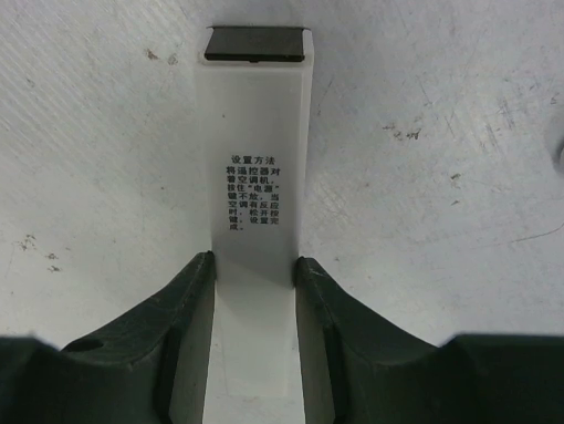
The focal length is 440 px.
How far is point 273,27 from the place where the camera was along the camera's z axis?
0.397ft

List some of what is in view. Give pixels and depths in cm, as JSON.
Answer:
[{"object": "small label", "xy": [254, 194], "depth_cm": 12.4}, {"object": "white remote", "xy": [254, 144], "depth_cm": 11.4}]

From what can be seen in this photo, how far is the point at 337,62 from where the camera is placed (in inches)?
5.02

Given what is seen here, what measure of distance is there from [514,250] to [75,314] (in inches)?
7.62

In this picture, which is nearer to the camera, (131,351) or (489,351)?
(489,351)

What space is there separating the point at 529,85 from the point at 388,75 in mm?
42

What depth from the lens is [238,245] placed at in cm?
13.8

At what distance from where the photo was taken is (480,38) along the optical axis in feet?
0.40

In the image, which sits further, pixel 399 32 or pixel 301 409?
pixel 301 409

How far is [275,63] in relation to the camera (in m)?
0.10

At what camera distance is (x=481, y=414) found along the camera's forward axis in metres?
0.04

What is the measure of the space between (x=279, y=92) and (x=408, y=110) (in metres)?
0.05

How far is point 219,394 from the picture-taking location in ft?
0.80

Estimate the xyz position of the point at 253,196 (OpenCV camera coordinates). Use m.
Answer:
(-0.008, -0.004, 0.125)

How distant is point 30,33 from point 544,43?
0.482 ft

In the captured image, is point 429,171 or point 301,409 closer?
point 429,171

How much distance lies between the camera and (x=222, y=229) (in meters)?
0.13

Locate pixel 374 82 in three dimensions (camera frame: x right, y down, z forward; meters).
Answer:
(0.028, -0.039, 0.131)
